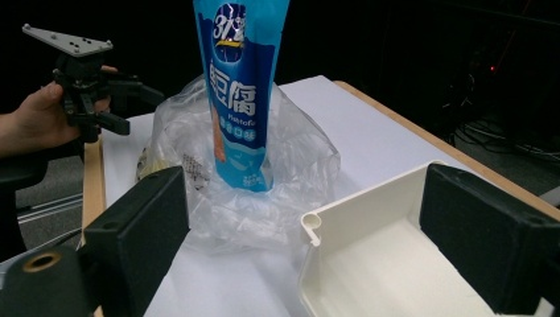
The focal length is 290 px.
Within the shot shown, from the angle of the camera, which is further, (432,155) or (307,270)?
(432,155)

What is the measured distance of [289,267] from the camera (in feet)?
1.030

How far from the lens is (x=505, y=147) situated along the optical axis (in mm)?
1720

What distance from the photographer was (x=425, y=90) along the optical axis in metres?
1.649

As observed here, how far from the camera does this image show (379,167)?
453 millimetres

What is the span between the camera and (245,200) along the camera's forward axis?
12.20 inches

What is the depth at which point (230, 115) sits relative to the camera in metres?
0.331

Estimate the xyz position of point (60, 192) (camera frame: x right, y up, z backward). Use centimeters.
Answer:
(-104.4, -15.7, -135.7)

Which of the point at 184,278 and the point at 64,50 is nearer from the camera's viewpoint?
the point at 184,278

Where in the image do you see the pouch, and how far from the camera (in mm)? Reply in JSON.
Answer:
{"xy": [241, 93], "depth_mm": 303}

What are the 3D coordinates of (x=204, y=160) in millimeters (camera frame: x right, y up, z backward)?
(-114, -2, -437)

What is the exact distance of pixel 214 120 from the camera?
0.382m

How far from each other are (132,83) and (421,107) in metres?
1.672

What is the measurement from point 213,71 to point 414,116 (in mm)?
1666

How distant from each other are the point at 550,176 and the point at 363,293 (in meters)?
1.843

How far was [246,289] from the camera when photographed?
0.963 feet

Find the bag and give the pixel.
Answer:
[297,164]

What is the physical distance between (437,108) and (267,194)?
172.7 centimetres

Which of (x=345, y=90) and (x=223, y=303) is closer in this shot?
(x=223, y=303)
